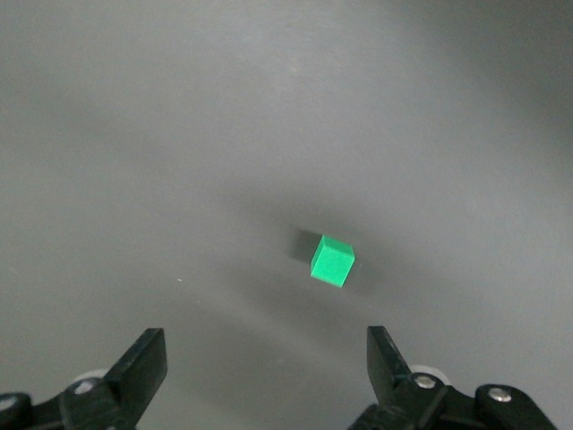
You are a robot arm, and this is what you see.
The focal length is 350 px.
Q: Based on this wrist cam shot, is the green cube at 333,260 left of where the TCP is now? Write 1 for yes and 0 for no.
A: 0
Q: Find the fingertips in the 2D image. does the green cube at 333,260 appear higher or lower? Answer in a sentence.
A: In the 2D image, the green cube at 333,260 appears higher than the fingertips.
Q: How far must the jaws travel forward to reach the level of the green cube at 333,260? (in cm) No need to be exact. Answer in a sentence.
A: Ignoring sideways offset, the green cube at 333,260 is ahead of the fingertips along the tool axis by 20 centimeters.
